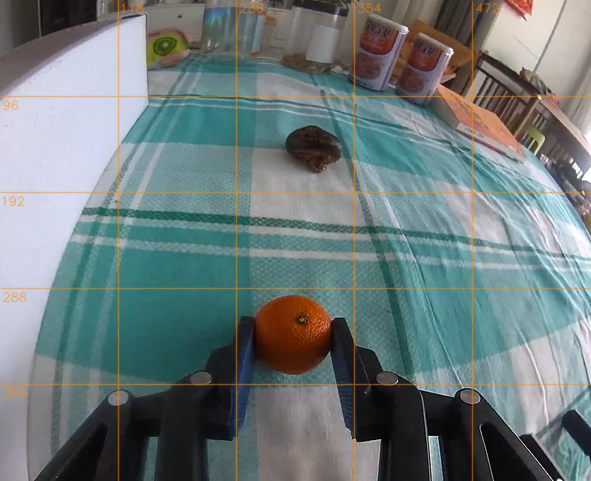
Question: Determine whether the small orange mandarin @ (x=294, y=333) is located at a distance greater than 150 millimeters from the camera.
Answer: No

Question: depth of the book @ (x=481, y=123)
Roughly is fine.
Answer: About 389 millimeters

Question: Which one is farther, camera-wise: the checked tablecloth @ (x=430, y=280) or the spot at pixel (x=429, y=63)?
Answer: The spot at pixel (x=429, y=63)

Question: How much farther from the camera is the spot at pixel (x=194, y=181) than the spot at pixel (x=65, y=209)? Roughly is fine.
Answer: About 56 millimeters

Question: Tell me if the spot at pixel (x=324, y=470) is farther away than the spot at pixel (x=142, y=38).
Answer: No

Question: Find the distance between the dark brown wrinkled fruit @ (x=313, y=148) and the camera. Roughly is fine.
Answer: About 197 millimeters

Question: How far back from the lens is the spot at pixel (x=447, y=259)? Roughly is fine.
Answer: About 188 millimeters

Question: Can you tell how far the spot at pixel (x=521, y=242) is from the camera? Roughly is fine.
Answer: About 236 millimeters

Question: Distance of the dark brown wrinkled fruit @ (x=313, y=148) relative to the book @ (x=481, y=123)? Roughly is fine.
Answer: About 399 millimeters

